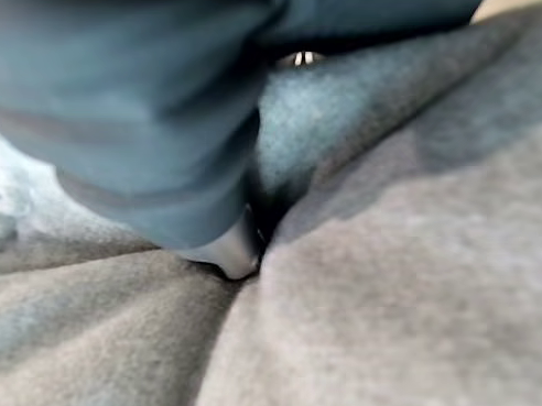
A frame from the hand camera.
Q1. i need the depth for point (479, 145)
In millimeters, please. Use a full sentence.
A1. Point (479, 145) sits 75 mm from the camera.

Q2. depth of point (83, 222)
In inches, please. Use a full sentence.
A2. Along the camera's viewing axis, point (83, 222) is 3.7 in out.

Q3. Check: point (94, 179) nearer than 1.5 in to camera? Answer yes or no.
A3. no

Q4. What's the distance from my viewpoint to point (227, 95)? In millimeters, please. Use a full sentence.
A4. The estimated depth of point (227, 95) from the camera is 71 mm.

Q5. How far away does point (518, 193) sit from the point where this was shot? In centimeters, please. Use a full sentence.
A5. Point (518, 193) lies at roughly 6.8 cm from the camera.

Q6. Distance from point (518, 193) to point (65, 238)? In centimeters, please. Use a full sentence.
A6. The actual distance between point (65, 238) and point (518, 193) is close to 10.9 cm.

